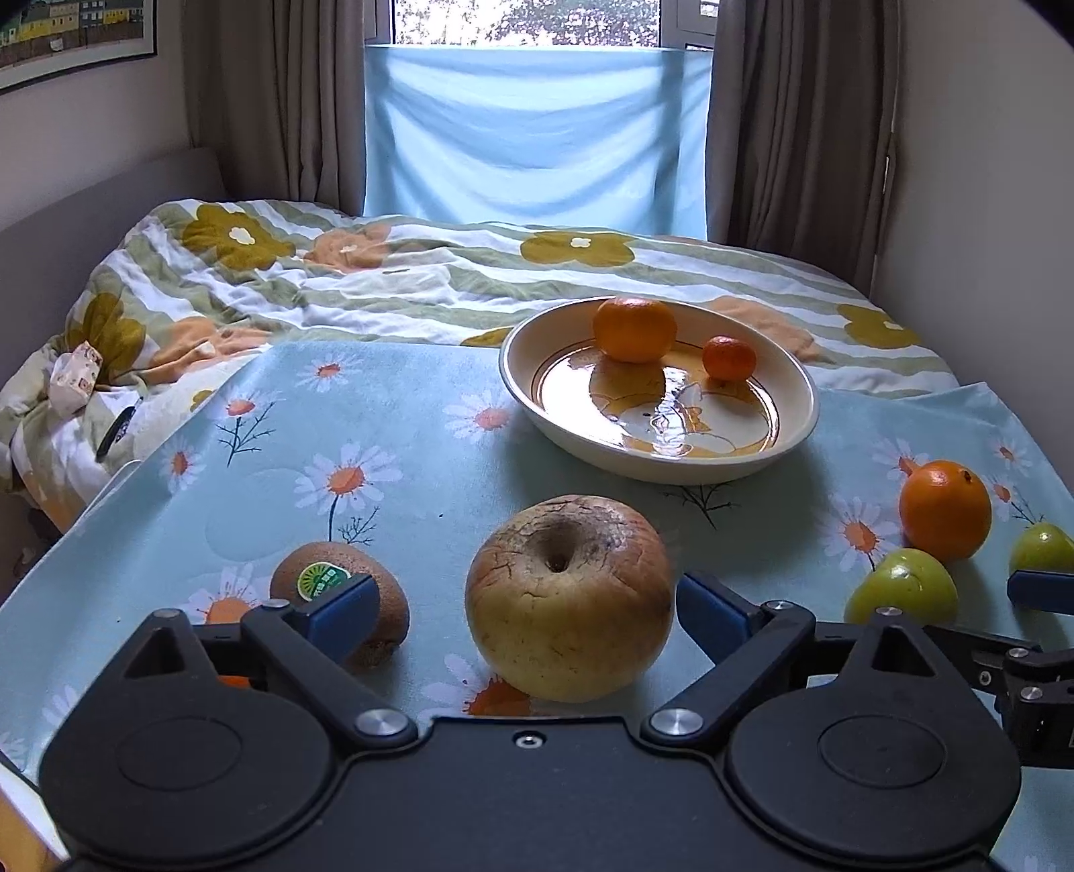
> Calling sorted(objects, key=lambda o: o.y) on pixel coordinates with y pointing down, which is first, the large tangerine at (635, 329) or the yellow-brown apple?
The large tangerine
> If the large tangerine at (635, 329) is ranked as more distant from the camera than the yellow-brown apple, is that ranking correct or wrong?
Correct
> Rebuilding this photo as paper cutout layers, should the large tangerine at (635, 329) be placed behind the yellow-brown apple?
Yes
